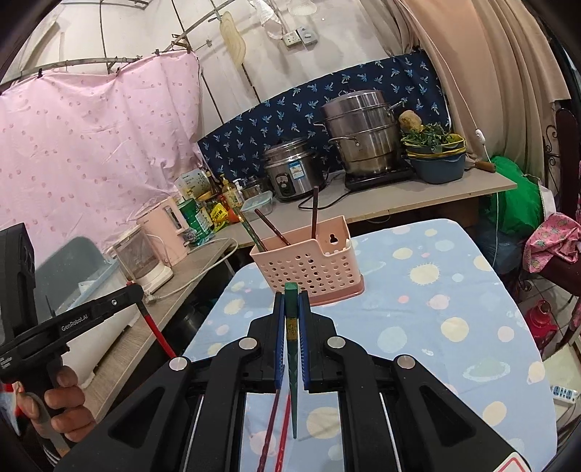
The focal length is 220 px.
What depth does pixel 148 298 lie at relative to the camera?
568 millimetres

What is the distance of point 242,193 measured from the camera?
123.6 cm

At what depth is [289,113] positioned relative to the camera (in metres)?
1.052

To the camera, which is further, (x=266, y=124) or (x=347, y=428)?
(x=266, y=124)

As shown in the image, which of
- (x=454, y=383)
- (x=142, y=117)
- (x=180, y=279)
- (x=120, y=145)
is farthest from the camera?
(x=142, y=117)

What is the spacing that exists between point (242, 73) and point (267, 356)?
58.77 inches

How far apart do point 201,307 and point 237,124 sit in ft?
3.295

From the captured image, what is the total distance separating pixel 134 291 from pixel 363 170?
824 millimetres

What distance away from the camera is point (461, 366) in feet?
0.667

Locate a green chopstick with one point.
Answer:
[291, 356]

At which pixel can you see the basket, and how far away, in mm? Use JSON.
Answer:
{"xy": [309, 269], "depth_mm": 411}

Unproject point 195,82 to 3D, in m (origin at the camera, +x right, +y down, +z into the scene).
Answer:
(-0.623, -1.048, 1.078)

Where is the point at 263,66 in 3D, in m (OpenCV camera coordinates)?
(-0.170, -1.051, 1.020)

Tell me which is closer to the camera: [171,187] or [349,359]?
[349,359]

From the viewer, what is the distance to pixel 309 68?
3.226ft

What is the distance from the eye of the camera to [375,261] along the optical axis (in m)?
0.490

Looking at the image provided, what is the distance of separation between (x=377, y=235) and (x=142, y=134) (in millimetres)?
1213

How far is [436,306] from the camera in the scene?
31.0cm

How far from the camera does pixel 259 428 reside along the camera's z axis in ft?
0.812
